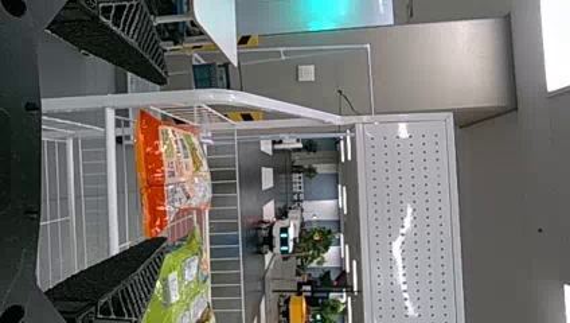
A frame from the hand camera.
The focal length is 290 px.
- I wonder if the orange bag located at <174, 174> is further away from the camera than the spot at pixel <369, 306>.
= nope
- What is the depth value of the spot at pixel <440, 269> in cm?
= 58
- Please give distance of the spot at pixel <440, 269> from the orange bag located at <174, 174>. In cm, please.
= 54
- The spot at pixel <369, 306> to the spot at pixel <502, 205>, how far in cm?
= 234
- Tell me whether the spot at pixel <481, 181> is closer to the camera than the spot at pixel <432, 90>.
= nope
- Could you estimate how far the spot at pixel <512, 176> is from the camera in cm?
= 217
